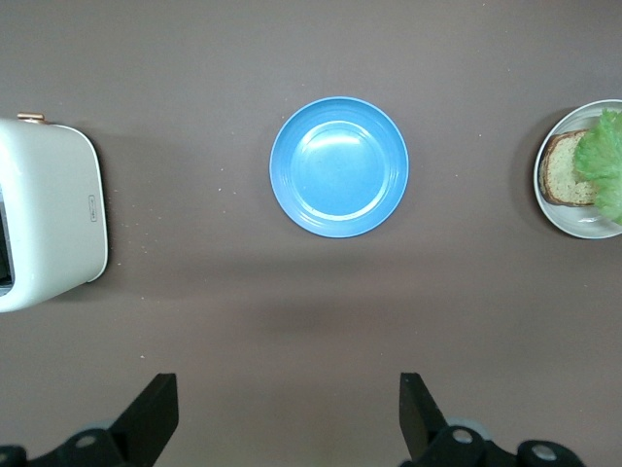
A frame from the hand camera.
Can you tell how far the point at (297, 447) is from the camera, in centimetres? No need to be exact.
65 cm
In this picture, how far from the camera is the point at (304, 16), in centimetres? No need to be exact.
53 cm
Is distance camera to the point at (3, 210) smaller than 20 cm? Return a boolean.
false
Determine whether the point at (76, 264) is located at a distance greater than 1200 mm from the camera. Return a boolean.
false
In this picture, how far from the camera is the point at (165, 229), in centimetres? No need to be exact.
58 cm
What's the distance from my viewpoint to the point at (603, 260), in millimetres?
590 mm
